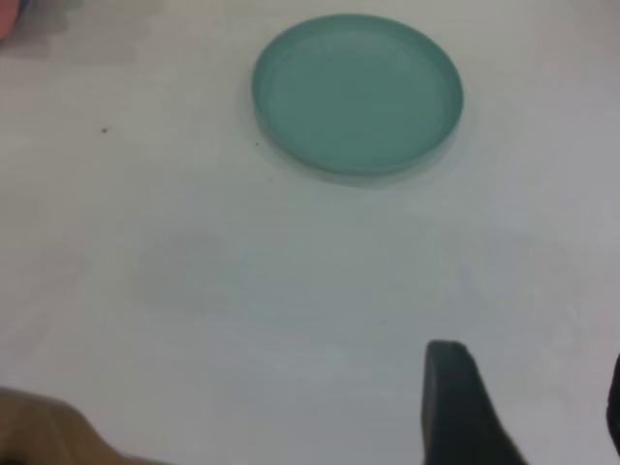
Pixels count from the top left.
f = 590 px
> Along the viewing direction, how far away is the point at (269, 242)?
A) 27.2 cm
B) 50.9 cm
B
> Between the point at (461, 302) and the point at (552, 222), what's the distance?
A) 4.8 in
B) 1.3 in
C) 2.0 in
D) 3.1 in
A
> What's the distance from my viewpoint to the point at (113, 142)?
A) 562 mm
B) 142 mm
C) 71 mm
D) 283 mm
A
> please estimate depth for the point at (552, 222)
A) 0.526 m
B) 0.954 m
A
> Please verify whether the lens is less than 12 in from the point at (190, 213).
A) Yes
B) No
B
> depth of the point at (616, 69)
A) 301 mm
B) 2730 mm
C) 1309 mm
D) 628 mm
D
